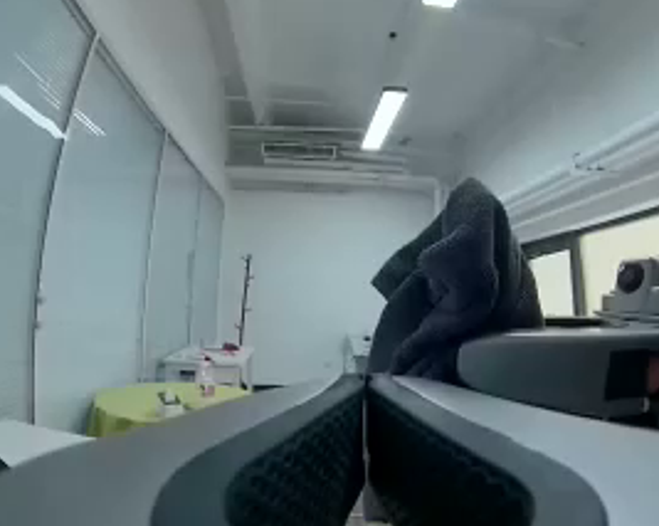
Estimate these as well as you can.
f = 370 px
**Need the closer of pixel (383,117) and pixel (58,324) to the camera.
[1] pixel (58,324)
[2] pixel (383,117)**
[1]

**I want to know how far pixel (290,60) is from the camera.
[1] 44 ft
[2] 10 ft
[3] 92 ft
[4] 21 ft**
[2]

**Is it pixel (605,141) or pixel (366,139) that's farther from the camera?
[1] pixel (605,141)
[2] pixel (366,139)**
[2]

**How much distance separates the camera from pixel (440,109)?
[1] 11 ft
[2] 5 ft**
[1]

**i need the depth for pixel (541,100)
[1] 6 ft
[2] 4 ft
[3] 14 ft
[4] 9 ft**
[4]

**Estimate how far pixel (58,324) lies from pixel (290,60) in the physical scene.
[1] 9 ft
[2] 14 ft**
[1]

